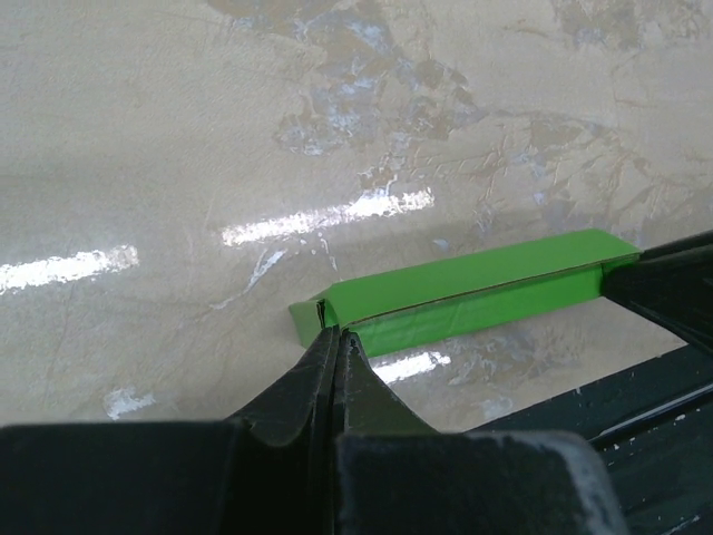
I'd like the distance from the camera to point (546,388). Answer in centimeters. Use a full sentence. Point (546,388) lies at roughly 27 centimeters from the camera.
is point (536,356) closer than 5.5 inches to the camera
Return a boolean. false
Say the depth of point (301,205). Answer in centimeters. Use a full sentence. The distance from the camera to point (301,205) is 24 centimeters.
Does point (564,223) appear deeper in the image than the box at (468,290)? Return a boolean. true
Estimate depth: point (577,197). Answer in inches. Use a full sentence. The z-distance from the camera to point (577,197) is 11 inches.
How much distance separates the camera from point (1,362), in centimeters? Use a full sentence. The z-distance from the camera to point (1,362) is 19 centimeters.
